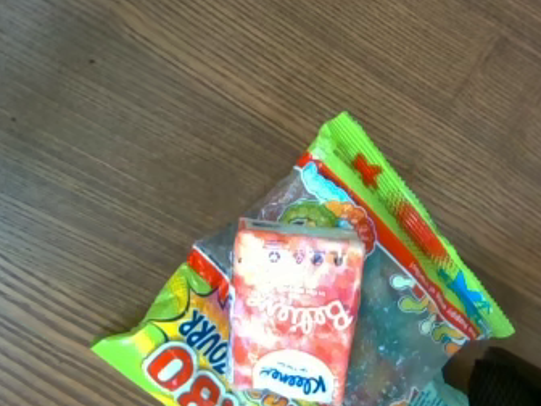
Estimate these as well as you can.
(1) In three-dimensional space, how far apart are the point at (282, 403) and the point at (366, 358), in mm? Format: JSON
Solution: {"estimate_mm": 44}
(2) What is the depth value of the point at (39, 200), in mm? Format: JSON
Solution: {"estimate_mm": 242}
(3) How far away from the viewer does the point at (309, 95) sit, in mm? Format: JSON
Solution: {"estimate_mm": 257}
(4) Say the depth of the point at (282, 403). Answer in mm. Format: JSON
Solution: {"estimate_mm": 248}
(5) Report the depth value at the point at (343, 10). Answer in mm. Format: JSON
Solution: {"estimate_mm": 253}
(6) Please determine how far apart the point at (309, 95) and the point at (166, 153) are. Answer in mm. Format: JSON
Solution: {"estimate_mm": 75}
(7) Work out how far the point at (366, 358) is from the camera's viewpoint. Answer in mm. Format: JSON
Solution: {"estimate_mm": 247}
